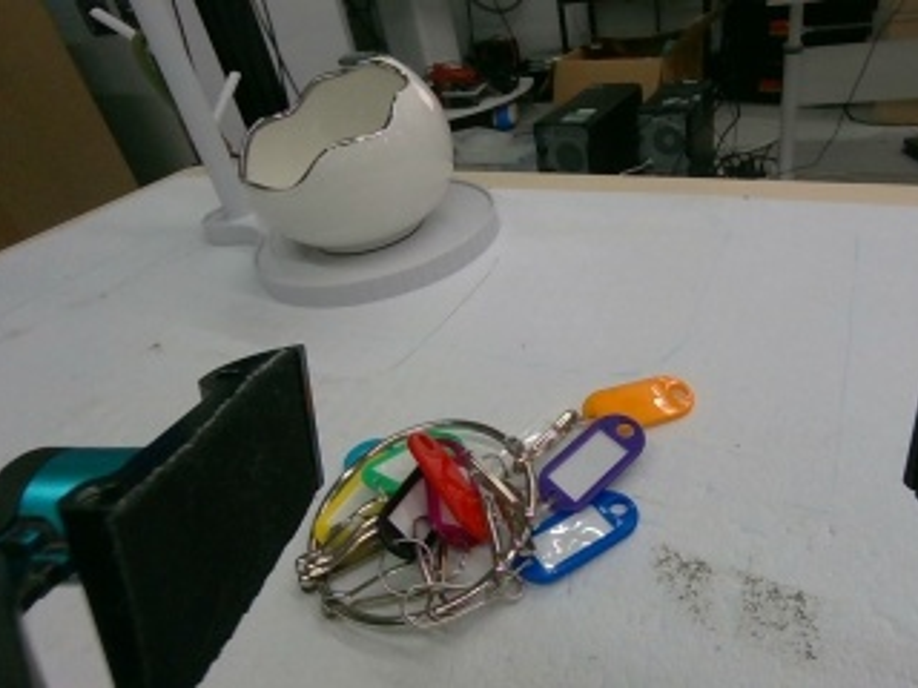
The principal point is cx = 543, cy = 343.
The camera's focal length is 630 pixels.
Input: What is the 3D position of the orange tag relative to the camera, given as x, y, z in inches with axes x right, y down, z forward?
Output: (1.7, 0.9, 10.2)
